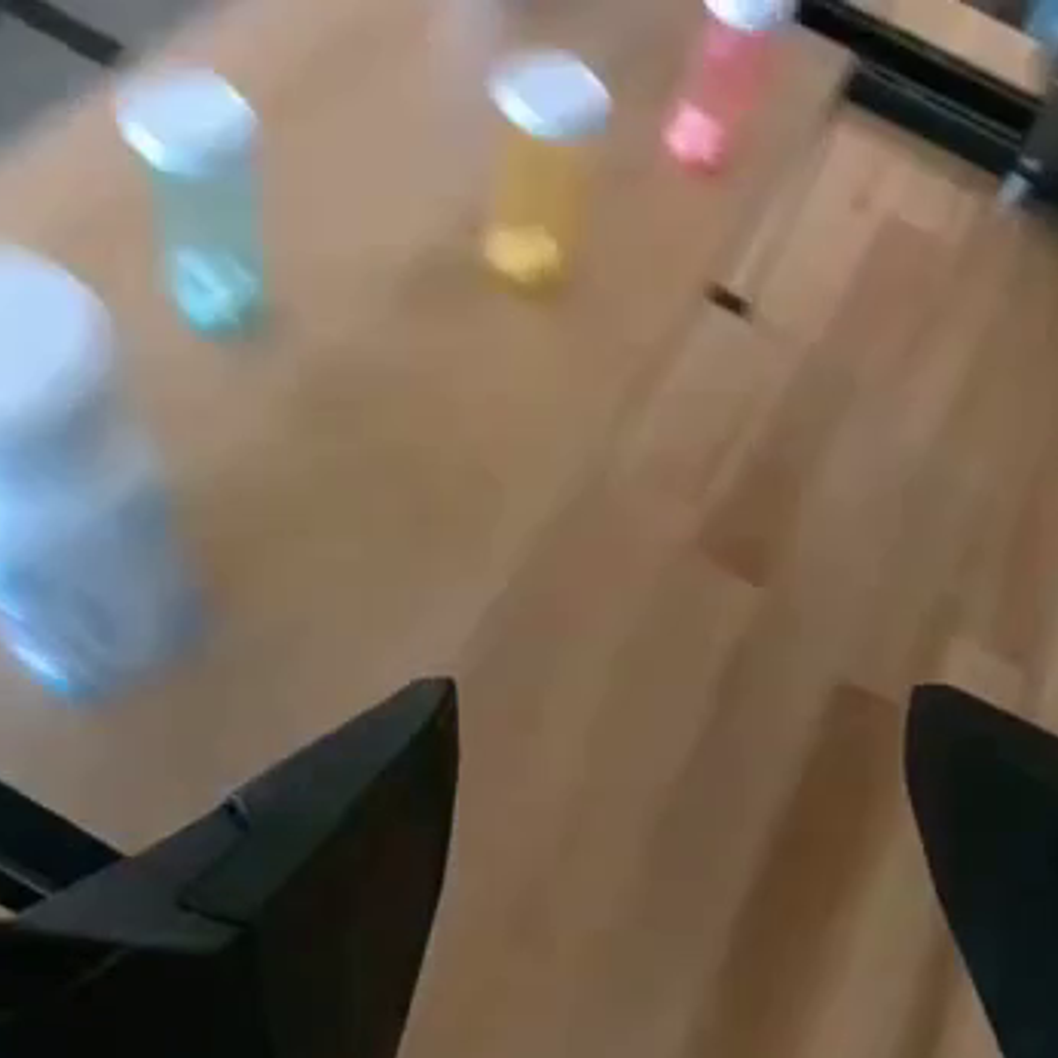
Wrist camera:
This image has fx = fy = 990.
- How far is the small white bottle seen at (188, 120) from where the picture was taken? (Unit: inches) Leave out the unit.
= 8.7
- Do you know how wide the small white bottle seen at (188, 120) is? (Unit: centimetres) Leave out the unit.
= 2.4
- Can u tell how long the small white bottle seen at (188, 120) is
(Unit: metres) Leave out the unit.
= 0.064
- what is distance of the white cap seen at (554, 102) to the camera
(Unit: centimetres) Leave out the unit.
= 25.0
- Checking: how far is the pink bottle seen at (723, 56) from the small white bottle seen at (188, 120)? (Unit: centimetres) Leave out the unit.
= 16.8
